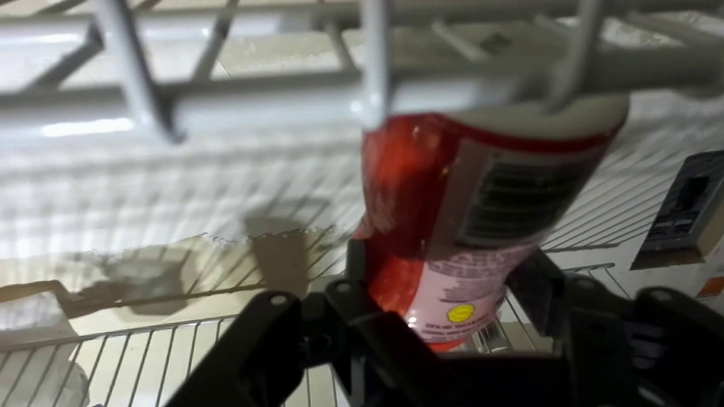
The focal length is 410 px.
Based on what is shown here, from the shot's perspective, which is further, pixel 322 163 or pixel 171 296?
pixel 171 296

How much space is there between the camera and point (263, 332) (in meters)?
0.101

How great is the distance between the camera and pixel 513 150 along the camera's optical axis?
0.087 meters

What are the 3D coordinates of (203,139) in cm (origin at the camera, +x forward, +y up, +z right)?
(40.5, 6.5, -15.8)

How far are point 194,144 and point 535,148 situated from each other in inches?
15.05

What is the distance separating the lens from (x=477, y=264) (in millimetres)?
120

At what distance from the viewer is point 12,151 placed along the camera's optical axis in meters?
0.384

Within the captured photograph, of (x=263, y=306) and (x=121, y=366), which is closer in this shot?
(x=263, y=306)

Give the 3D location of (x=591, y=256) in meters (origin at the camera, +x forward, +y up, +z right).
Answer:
(0.587, -0.071, 0.320)

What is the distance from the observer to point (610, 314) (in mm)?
102

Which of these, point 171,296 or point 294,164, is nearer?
point 294,164

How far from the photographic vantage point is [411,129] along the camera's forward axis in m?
0.096

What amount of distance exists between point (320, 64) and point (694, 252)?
0.626 m

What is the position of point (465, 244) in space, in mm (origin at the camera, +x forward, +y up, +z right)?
(113, -10, 27)

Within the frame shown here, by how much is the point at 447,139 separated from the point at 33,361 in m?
0.577

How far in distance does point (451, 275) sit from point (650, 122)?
1.534ft

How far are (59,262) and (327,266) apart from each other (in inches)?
11.73

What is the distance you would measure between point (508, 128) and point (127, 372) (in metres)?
0.512

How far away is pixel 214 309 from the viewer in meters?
0.524

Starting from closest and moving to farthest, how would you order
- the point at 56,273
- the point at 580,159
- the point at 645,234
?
the point at 580,159
the point at 56,273
the point at 645,234

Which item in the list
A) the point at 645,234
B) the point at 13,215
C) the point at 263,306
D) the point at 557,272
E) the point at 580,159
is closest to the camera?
the point at 580,159

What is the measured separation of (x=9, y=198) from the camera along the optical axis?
1.345ft

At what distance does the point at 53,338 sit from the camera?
1.579 ft
